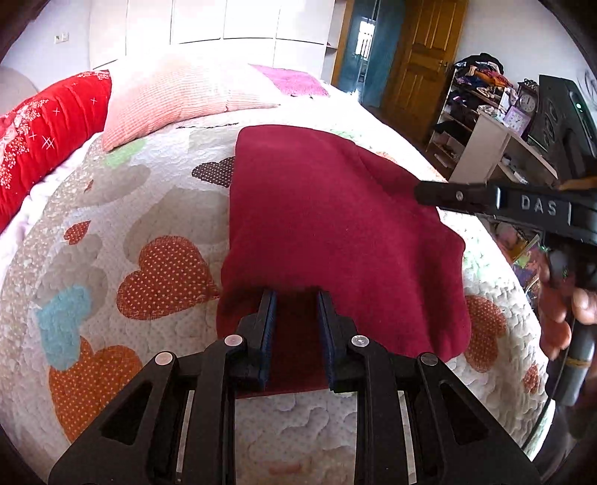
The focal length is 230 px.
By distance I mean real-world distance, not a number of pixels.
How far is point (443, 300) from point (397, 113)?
2906mm

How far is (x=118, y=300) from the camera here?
14.5 cm

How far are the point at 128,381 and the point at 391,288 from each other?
19.0 cm

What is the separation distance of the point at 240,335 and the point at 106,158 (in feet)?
1.383

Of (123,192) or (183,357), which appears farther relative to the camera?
(123,192)

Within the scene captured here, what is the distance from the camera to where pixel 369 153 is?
0.717ft

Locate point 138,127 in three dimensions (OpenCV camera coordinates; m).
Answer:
(-0.284, -0.214, 0.306)

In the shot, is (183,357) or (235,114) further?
(235,114)

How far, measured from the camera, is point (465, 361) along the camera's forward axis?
14.4cm

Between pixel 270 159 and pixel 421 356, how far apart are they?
180 millimetres

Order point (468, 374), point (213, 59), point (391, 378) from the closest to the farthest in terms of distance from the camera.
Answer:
1. point (391, 378)
2. point (468, 374)
3. point (213, 59)

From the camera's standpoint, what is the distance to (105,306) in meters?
0.140

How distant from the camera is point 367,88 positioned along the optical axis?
7.898 ft

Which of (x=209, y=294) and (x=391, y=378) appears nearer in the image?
(x=391, y=378)

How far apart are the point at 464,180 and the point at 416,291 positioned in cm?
163.0

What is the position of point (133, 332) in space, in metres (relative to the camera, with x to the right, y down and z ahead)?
(-0.121, 0.066, 0.131)

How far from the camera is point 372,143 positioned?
1.241 feet

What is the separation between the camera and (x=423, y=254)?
0.528ft

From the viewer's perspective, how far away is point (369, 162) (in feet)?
0.687

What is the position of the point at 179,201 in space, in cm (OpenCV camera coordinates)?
(-12.9, -4.8, 23.1)

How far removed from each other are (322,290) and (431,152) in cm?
241.7

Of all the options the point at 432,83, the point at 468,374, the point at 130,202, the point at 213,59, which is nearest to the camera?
the point at 468,374

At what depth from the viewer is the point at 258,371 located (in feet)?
0.213
